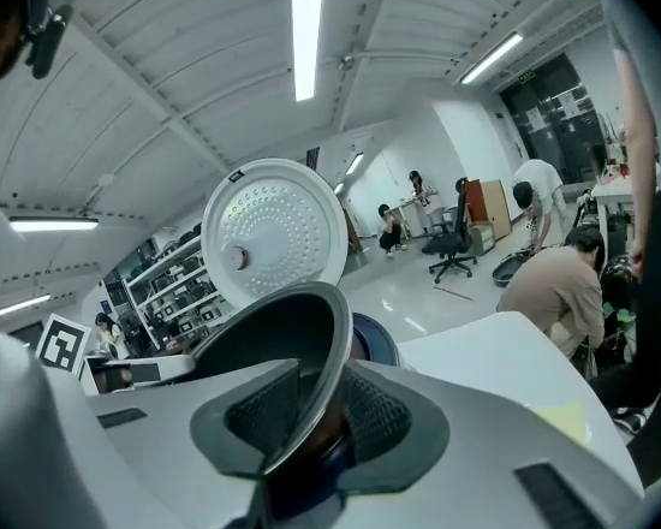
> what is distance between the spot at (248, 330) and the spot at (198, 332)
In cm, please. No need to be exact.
approx 308 cm
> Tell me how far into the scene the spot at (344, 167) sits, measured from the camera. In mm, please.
4545 mm or so.
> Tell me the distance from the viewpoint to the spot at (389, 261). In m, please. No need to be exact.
About 3.32 m.
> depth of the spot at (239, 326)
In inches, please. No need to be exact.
Approximately 7 in.
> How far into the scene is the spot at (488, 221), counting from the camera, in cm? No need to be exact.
It's roughly 213 cm from the lens.
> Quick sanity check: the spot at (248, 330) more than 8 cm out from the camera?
yes
